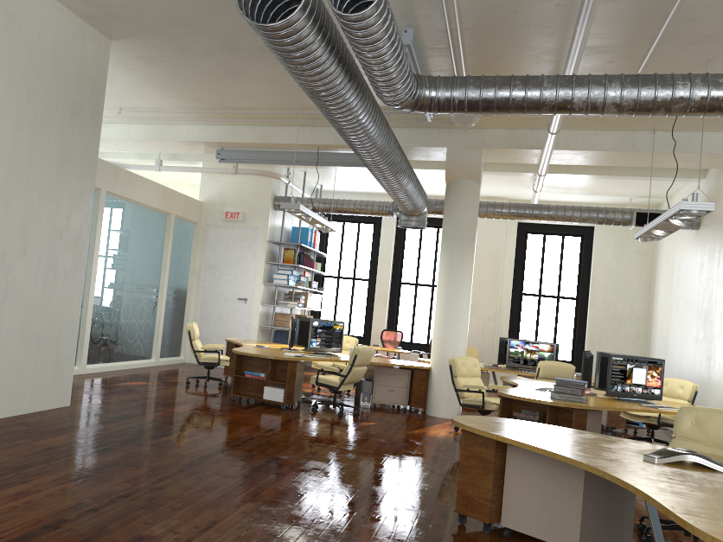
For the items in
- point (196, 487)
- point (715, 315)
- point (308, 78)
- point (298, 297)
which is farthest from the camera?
point (298, 297)

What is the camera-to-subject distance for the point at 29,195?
7.44m

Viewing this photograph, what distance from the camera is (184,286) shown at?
15963 mm

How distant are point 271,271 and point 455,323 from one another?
5.41 metres

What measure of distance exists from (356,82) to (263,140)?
6.01m

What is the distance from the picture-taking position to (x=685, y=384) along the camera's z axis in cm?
1187

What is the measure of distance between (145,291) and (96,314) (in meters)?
1.90

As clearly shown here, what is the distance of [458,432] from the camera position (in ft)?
36.0

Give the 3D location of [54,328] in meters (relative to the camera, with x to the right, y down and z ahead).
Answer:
(-3.40, 0.65, 8.14)

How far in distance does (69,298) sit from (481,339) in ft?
39.3

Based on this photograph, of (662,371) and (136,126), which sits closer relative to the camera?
(662,371)

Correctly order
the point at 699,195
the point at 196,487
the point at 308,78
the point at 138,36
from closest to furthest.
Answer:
1. the point at 196,487
2. the point at 308,78
3. the point at 138,36
4. the point at 699,195

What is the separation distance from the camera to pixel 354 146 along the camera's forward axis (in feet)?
29.3

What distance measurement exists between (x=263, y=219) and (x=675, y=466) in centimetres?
1177

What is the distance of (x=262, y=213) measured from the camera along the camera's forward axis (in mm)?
16137

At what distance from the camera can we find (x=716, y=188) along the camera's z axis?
1358 centimetres

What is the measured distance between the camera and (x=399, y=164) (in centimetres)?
1050

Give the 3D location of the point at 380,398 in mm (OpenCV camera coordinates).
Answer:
(264, 2027, 12593)

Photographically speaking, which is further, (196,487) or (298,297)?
(298,297)

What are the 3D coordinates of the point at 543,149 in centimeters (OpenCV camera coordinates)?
(253, -175, 1187)

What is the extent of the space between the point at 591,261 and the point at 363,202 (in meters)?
5.78

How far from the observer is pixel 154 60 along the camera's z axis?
9.57 m

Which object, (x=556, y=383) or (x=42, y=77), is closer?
(x=42, y=77)
